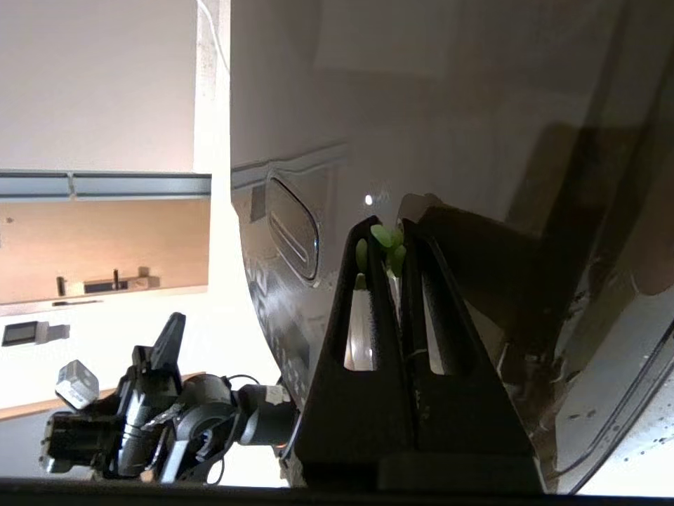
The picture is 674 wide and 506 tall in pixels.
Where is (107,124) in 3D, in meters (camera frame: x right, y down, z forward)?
(-0.527, -0.297, 1.052)

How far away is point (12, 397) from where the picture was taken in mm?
2681

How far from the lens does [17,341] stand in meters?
2.57

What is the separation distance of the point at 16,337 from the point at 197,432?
8.497 feet

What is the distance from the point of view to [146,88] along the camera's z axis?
3.486 ft

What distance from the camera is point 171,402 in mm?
528

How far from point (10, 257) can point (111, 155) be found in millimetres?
1801

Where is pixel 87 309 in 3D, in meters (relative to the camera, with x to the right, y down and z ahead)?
(-1.447, 0.325, 2.656)

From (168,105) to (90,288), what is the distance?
1.91 meters

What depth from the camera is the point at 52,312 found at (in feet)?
8.49

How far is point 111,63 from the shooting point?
3.302 ft

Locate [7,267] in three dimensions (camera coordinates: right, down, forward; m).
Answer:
(-1.747, 0.076, 2.432)

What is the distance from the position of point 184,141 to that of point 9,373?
231.3 centimetres

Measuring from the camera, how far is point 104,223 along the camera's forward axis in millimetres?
2522

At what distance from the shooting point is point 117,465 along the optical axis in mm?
550

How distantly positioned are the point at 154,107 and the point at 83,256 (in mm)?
1798

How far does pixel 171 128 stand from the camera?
3.686 feet
